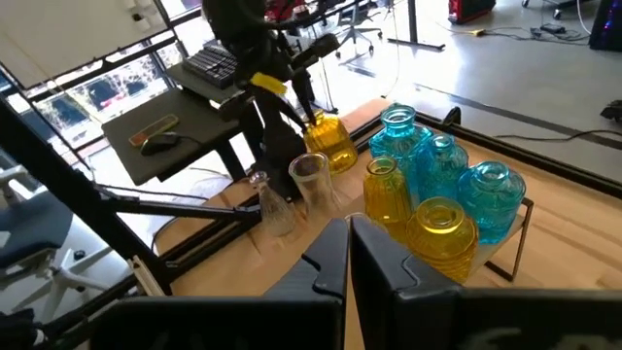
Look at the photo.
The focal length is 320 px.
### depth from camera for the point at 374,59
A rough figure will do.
It's about 131 inches away.

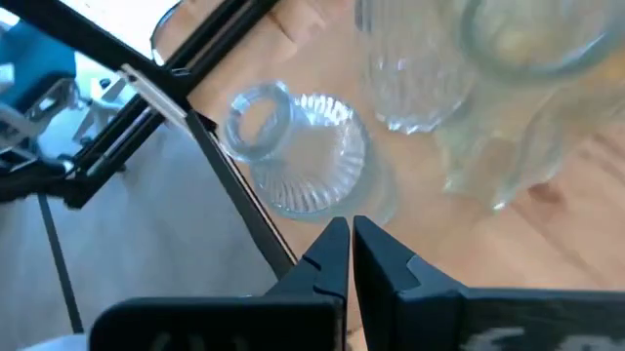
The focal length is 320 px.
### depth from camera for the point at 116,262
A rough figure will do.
It's about 64 inches away.

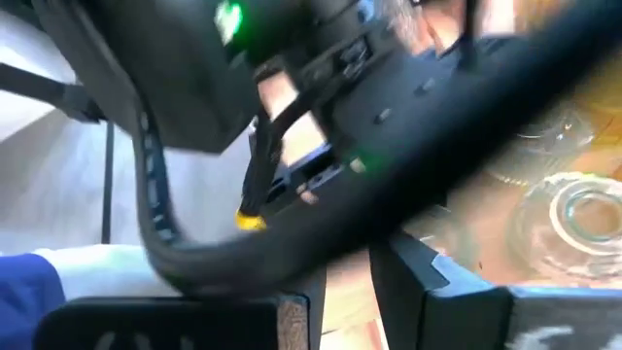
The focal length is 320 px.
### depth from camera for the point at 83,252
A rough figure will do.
It's about 30 inches away.

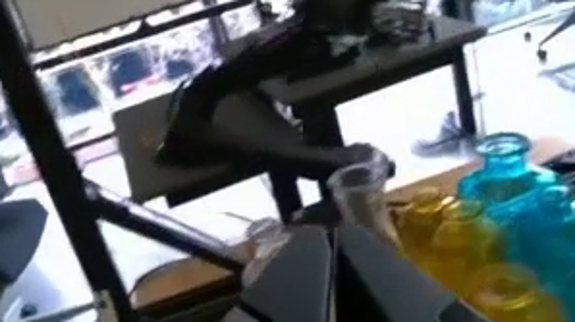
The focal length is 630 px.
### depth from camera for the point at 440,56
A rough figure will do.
It's about 50 inches away.

